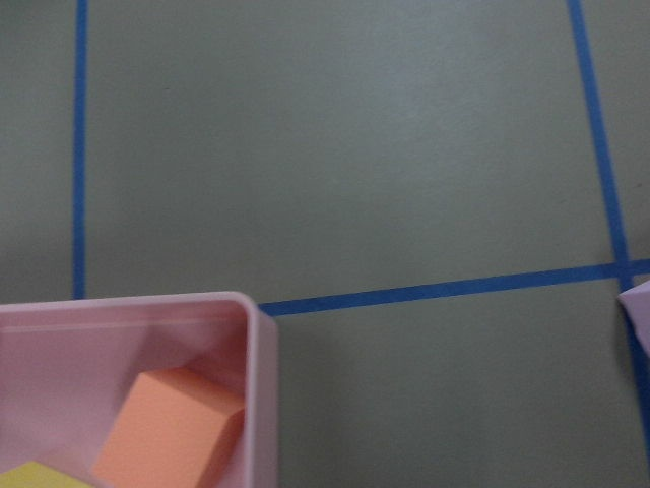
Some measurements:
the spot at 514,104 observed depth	34.9 cm
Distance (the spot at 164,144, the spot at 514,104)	27.0 cm
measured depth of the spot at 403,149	35.1 cm
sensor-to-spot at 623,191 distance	33.3 cm
